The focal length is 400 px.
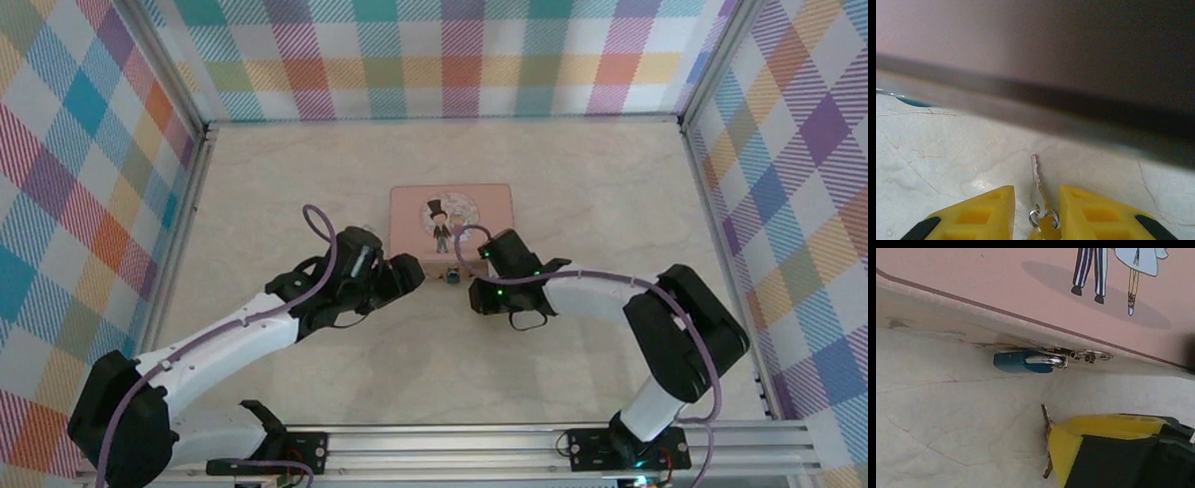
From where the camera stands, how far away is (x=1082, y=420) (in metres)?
0.273

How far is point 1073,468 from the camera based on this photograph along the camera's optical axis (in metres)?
0.229

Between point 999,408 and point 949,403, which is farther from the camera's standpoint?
point 999,408

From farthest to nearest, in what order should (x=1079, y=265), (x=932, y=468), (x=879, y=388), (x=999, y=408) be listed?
(x=999, y=408) → (x=932, y=468) → (x=879, y=388) → (x=1079, y=265)

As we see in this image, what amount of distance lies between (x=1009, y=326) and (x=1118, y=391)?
201 millimetres

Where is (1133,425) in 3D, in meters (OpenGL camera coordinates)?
(0.060, -0.036, -0.255)

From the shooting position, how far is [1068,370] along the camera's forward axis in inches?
11.52

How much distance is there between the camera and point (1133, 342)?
19.7 centimetres

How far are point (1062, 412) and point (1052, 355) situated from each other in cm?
9.4

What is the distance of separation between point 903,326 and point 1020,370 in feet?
0.230

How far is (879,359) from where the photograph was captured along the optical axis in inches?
7.69

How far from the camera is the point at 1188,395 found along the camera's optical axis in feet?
1.354

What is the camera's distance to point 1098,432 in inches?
9.26

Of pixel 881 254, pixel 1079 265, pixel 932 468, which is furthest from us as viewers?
pixel 932 468

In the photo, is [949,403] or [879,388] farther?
[949,403]

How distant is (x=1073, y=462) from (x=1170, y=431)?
2.47 inches

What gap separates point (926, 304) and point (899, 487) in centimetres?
12.0

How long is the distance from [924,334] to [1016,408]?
0.272ft

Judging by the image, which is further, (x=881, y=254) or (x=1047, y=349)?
(x=1047, y=349)

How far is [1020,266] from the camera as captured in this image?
148 millimetres

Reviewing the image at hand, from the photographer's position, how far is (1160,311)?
21.3 cm

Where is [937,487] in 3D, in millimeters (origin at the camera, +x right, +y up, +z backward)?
(-55, -67, -218)

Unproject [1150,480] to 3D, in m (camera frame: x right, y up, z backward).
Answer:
(0.059, -0.058, -0.212)
